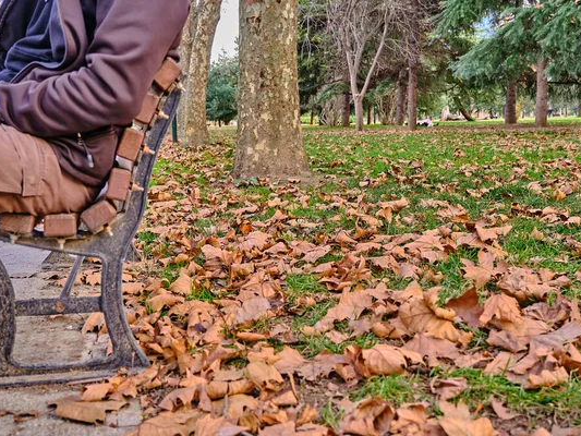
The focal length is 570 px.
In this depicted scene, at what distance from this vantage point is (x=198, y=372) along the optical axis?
2.03m

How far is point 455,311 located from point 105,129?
150cm

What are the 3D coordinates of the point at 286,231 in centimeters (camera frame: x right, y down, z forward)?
(-3, 10, 405)

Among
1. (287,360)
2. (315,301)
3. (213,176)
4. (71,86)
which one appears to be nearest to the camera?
(71,86)

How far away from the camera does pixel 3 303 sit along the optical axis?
193 centimetres

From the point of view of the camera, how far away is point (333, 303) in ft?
8.54

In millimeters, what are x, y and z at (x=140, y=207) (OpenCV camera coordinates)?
(-523, -36, 1975)

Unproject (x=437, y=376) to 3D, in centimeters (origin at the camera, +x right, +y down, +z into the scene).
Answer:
(48, 51, 185)

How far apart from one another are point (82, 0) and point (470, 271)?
2.02 meters

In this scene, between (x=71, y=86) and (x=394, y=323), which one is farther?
(x=394, y=323)

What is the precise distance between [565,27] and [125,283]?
11.7 metres

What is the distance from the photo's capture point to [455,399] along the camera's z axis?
1.71 m

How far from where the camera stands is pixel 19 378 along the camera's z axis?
6.57ft

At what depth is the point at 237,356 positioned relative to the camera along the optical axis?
7.03 feet

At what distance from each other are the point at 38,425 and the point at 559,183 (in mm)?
4885

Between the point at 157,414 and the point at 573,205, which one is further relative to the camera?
the point at 573,205

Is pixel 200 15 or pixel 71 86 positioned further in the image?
pixel 200 15

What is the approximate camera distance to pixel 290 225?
4.19m

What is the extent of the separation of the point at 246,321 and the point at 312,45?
26277 millimetres

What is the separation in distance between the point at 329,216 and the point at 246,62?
270cm

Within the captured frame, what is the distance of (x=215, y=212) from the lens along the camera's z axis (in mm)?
4888

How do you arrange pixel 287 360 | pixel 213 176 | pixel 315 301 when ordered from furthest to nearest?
1. pixel 213 176
2. pixel 315 301
3. pixel 287 360

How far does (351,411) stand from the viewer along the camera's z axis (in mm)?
1686
